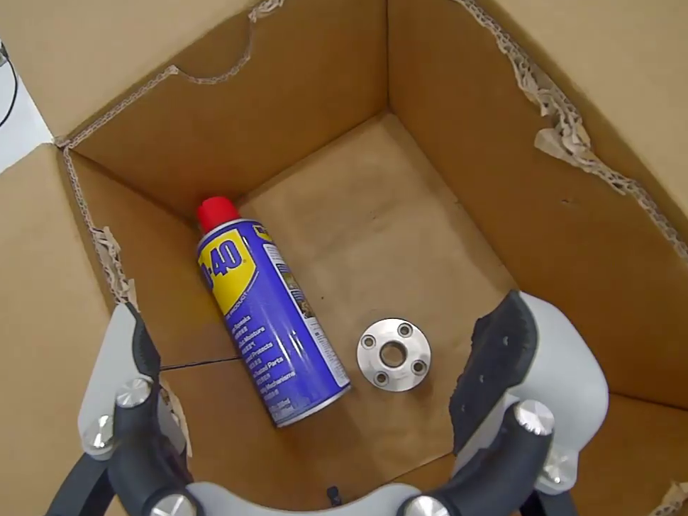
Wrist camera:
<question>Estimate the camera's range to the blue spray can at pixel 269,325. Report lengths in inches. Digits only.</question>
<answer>9.7</answer>
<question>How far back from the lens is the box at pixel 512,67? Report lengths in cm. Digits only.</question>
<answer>15.1</answer>
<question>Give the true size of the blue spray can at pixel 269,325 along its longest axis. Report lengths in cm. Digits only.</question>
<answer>19.5</answer>
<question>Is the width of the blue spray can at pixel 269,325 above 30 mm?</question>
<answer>Yes.</answer>
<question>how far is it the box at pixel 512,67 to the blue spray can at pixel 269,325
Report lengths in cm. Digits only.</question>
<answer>20.6</answer>
